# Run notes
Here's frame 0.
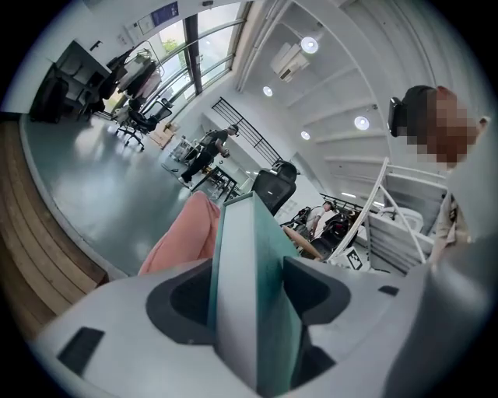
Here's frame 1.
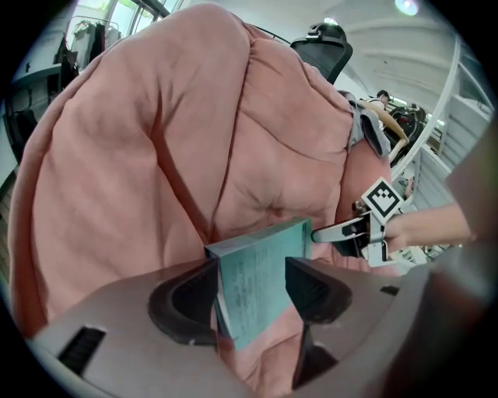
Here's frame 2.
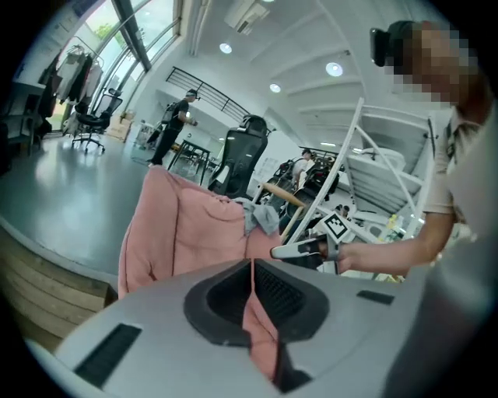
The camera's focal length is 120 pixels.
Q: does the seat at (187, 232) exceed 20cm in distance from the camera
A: Yes
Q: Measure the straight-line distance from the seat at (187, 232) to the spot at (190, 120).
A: About 240cm, straight-line.
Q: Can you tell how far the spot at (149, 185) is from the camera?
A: I'd say 29cm.
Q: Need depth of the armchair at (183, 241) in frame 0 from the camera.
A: The camera is 31cm from the armchair at (183, 241) in frame 0.
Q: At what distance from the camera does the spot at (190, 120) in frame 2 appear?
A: 188cm.
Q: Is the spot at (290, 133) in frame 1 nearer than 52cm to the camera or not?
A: Yes
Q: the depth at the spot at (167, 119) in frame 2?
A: Roughly 169cm.
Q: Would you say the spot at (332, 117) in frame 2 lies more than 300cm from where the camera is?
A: Yes
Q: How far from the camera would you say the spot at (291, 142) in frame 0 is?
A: The camera is 674cm from the spot at (291, 142) in frame 0.
